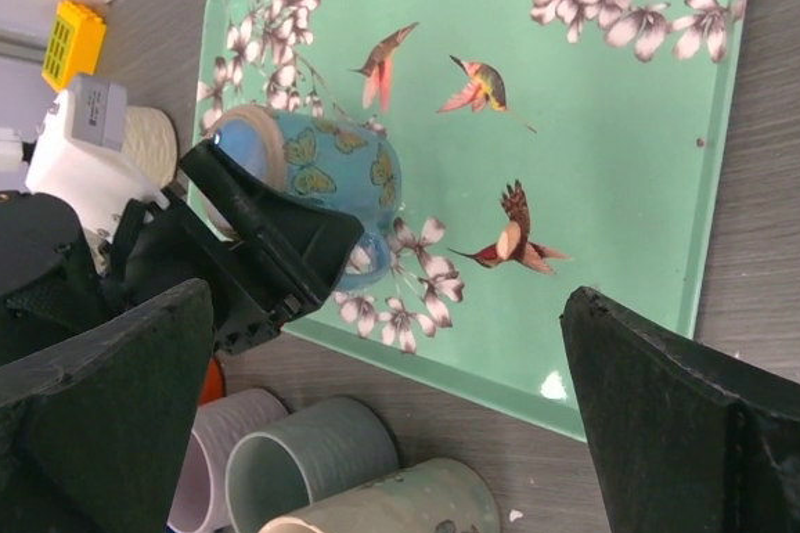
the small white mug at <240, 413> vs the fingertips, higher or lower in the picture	lower
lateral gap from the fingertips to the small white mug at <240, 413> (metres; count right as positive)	-0.123
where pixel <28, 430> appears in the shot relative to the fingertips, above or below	below
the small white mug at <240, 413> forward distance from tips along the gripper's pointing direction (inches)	4.4
